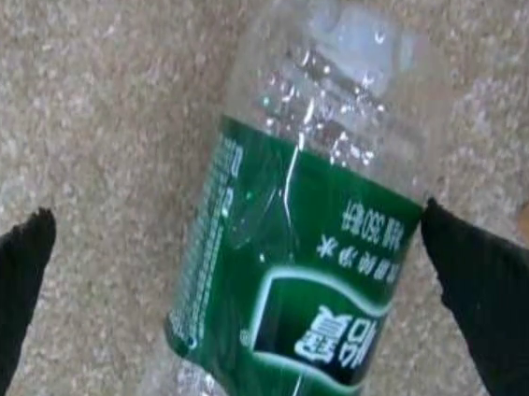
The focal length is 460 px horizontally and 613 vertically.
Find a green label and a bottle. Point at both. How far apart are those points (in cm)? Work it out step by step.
Green label: at (298, 247), depth ~ 11.3 cm
Bottle: at (321, 176), depth ~ 11.2 cm
Offset across the image ~ 1.4 cm
Depth offset = 11.3 - 11.2 = 0.1 cm
Distance = sqrt(offset across the image**2 + depth offset**2) = sqrt(1.4**2 + 0.1**2) = 1.4 cm
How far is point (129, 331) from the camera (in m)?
0.18
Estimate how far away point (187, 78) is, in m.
0.17
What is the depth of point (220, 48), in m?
0.17
